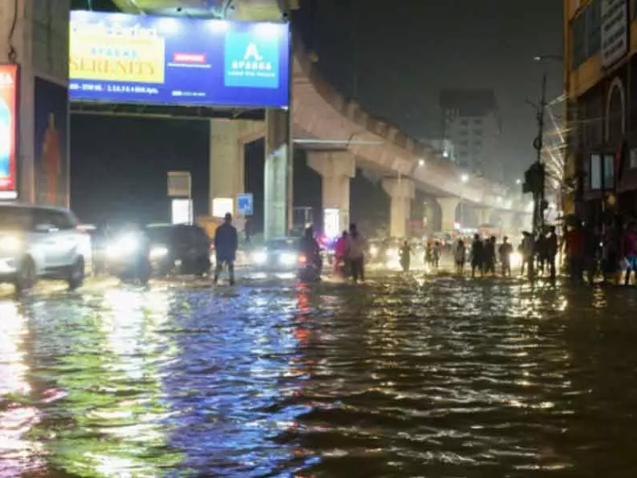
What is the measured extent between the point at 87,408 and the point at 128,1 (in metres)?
43.6

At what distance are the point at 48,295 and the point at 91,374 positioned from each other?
12.0 meters

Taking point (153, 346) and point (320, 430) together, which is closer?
point (320, 430)

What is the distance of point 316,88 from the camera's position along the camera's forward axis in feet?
178

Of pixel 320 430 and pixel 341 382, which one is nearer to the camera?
pixel 320 430

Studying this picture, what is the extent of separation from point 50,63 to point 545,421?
24.9 metres

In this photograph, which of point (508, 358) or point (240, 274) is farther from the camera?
point (240, 274)

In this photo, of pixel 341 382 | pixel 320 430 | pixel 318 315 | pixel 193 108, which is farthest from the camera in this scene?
pixel 193 108

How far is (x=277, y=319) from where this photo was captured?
49.7 ft

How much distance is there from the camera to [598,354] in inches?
434

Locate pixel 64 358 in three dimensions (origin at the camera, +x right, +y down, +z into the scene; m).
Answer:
(-2.77, 1.30, 10.45)

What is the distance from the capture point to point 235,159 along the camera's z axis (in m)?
60.1

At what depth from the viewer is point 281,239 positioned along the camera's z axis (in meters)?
35.2

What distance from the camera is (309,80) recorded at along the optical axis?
5228cm

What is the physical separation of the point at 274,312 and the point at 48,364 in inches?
269

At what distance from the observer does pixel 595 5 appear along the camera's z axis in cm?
3847

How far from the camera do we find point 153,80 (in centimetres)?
4288

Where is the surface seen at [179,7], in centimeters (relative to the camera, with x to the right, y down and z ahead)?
(-694, -1155, 4804)

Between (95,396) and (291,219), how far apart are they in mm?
41987

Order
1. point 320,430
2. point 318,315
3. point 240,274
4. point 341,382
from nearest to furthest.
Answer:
point 320,430 → point 341,382 → point 318,315 → point 240,274

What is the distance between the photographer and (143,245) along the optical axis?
25338mm

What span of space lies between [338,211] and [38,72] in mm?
41045

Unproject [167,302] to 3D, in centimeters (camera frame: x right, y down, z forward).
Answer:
(-296, 124, 1884)
